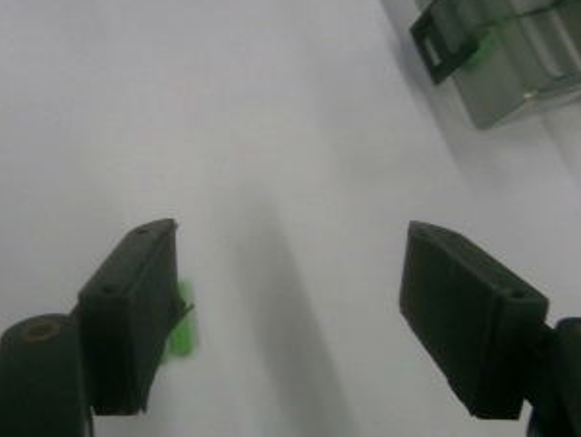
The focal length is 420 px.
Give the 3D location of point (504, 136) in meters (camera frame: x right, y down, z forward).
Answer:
(0.090, -0.035, 0.185)

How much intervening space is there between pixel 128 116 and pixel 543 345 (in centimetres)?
14.9

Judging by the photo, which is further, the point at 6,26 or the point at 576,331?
the point at 6,26

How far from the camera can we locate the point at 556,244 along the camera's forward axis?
0.584 ft

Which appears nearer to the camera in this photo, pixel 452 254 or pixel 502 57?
pixel 452 254

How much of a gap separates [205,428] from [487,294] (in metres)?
0.11

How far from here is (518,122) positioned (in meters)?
0.19

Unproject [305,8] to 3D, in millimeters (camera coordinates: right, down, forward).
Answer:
(6, -91, 183)

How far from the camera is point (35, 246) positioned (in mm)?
143

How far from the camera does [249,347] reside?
14.8cm

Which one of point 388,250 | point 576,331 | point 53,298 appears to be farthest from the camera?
point 388,250

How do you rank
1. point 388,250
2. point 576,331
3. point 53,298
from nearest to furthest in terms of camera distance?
point 576,331 < point 53,298 < point 388,250

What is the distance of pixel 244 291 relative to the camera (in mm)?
152

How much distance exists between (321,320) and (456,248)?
0.255 feet

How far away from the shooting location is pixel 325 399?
14.9cm

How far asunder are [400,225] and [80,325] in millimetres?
129

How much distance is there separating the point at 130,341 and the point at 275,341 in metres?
0.09

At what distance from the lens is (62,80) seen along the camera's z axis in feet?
0.52

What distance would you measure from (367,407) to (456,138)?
0.11 meters

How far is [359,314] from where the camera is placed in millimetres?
157

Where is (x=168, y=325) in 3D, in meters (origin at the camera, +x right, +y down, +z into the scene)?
(-0.027, 0.024, 0.092)

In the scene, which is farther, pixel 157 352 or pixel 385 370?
pixel 385 370

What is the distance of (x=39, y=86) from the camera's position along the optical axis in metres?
0.16
